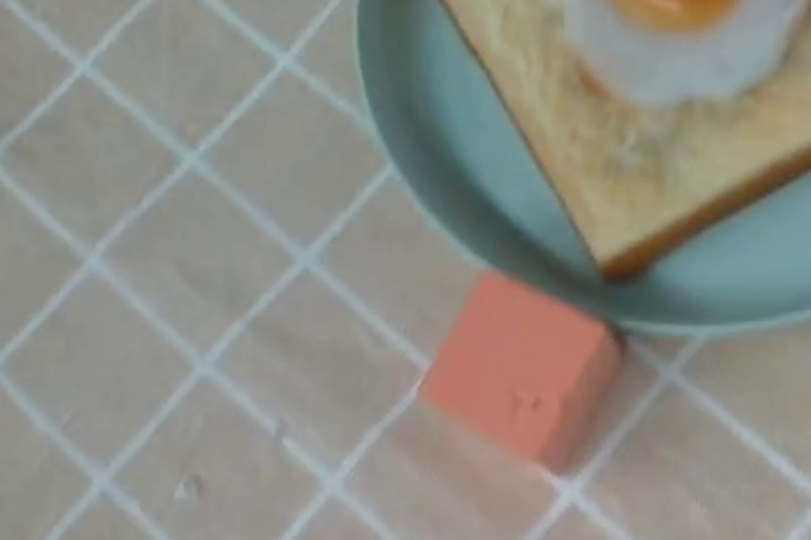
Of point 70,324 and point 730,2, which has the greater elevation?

Point 730,2 is higher.

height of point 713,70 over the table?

Its height is 2.1 centimetres.

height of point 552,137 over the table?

Its height is 1.8 centimetres.

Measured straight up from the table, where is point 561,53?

It's 1.8 centimetres up.

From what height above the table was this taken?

It's 39.1 centimetres up.

